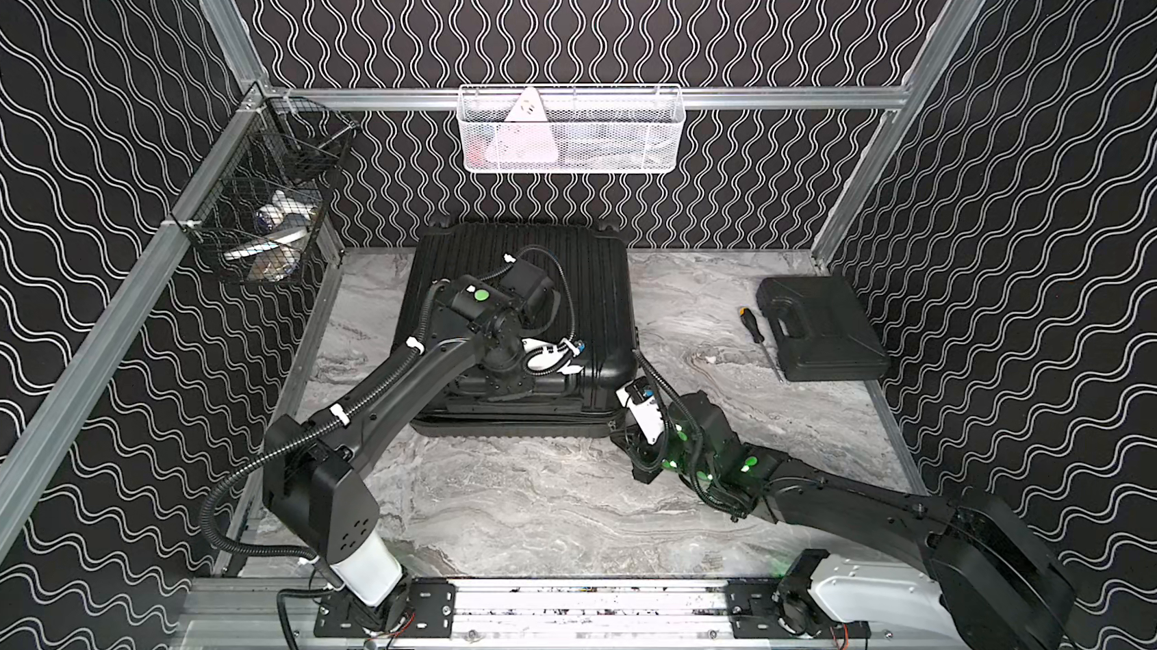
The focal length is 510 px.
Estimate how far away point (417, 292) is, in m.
0.87
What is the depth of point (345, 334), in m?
1.08
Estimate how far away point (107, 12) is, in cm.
63.5
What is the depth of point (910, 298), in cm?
95.8
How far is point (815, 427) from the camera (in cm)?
94.6
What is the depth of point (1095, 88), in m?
0.62
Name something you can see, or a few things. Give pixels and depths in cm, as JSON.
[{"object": "black wire corner basket", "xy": [257, 214], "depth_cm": 85.6}, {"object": "black handled screwdriver", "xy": [749, 319], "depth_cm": 108.2}, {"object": "aluminium frame crossbar", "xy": [277, 96], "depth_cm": 92.8}, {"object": "black plastic tool case", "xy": [820, 327], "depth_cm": 102.0}, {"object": "pink triangular card", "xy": [526, 137], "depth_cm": 88.5}, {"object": "silver items in black basket", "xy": [281, 225], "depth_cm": 87.2}]
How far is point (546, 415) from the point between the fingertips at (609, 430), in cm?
10.6
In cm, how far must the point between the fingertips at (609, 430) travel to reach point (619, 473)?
11.0
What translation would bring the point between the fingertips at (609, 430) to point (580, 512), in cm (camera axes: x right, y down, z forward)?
-4.6, 14.0, 1.5
